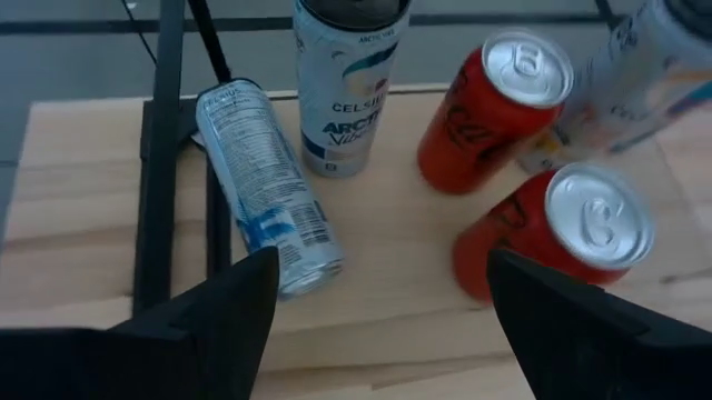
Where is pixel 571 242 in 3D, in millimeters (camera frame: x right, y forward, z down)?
(100, 168, 19)

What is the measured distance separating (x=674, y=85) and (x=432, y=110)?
173 millimetres

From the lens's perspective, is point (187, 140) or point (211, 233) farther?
point (187, 140)

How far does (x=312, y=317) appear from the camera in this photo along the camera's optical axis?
258 millimetres

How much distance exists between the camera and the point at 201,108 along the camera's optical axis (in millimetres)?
259

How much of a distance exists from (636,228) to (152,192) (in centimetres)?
33.4

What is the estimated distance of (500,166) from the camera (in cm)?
25.6

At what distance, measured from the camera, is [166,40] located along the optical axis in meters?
0.349

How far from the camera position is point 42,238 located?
297mm

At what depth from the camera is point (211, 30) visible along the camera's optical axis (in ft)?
0.821

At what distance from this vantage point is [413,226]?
0.955ft

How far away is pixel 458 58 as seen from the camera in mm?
1527

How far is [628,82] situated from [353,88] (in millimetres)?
167

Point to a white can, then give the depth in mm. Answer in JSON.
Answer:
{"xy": [338, 82], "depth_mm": 180}

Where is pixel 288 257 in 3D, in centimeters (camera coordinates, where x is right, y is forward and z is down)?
(-4.2, 21.8, 3.3)

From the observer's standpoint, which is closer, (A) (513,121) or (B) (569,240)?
(B) (569,240)

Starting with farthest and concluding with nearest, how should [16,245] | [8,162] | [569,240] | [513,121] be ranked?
[8,162] > [16,245] > [513,121] > [569,240]

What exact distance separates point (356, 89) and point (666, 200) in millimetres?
320
